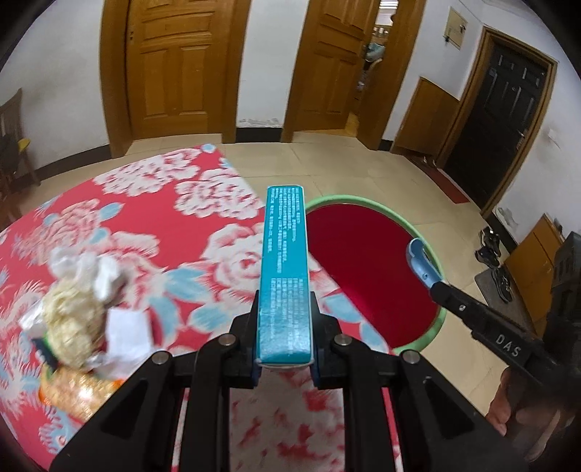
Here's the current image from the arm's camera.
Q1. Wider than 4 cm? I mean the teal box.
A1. Nope.

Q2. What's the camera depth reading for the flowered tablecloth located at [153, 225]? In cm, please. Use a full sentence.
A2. The flowered tablecloth appears at a camera distance of 21.2 cm.

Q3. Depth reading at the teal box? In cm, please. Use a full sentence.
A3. The teal box appears at a camera distance of 9.2 cm.

